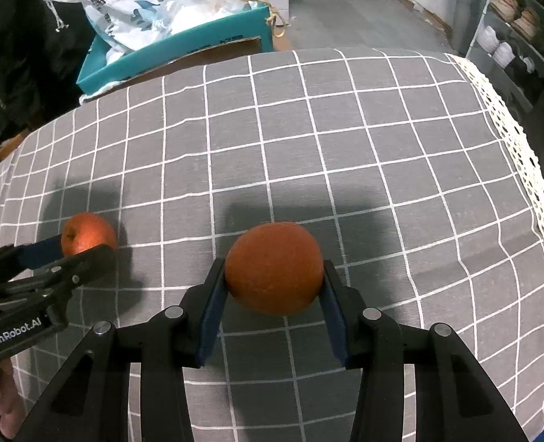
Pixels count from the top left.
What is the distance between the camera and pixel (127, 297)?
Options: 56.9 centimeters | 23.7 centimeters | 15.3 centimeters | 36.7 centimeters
15.3 centimeters
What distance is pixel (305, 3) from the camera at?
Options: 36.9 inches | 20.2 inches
36.9 inches
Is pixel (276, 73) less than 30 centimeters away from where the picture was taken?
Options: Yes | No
Yes
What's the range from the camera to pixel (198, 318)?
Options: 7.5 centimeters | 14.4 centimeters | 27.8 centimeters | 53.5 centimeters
7.5 centimeters
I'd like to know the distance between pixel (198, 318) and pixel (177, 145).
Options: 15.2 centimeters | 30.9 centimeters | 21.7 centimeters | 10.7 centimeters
15.2 centimeters
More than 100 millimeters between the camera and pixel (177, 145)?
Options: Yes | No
Yes
